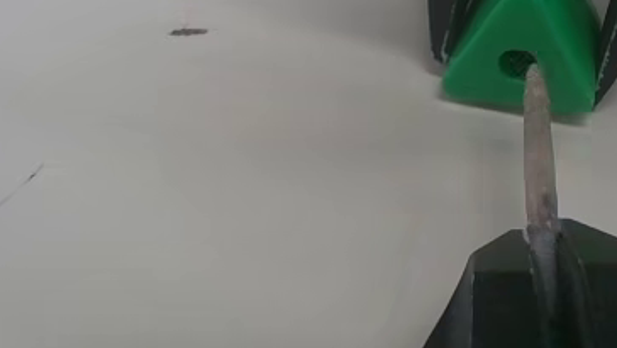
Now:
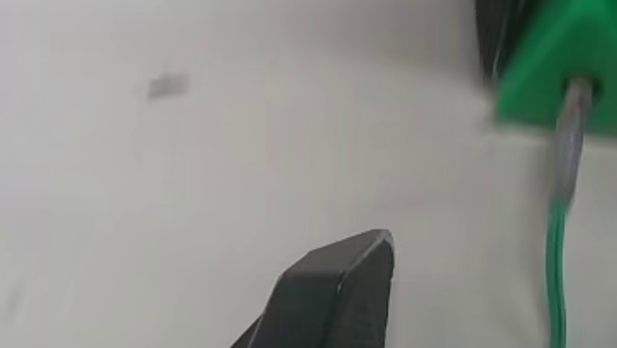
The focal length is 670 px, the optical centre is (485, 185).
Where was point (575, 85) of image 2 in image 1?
moved
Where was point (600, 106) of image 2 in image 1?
moved
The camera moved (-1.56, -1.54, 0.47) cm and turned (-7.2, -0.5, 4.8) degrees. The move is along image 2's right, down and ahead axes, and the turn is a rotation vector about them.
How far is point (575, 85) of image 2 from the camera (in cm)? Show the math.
Match in image 1: it moved, so can't triangulate
Depth by eye ≈ 11.0 cm
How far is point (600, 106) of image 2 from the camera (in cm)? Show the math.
Match in image 1: it moved, so can't triangulate
Depth by eye ≈ 11.3 cm
